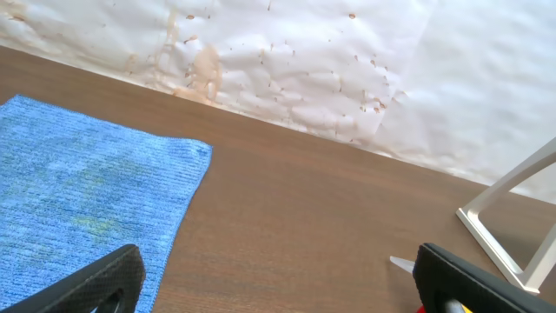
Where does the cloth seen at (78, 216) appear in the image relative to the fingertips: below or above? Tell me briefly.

The cloth seen at (78, 216) appears above the fingertips in the image.

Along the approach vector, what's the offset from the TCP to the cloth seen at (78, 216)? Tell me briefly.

Estimated 14.1 centimeters.

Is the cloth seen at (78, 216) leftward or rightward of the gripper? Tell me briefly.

My answer: left.

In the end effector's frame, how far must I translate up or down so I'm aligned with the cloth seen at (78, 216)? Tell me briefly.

The gripper should go 10.5 centimeters down.

